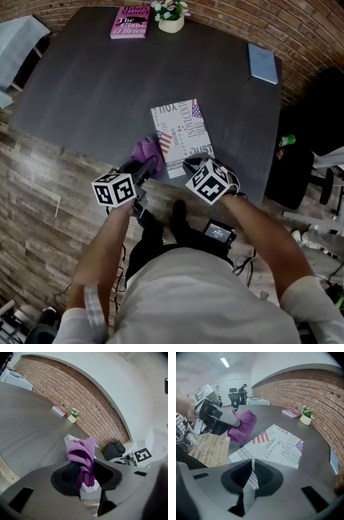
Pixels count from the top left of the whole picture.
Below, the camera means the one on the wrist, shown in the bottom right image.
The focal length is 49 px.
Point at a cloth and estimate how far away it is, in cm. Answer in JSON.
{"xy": [243, 427], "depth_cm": 14.5}
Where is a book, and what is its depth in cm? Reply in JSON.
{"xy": [276, 445], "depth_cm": 15.8}
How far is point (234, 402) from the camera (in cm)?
188.2
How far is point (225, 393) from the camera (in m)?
2.668
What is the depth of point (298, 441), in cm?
16.7
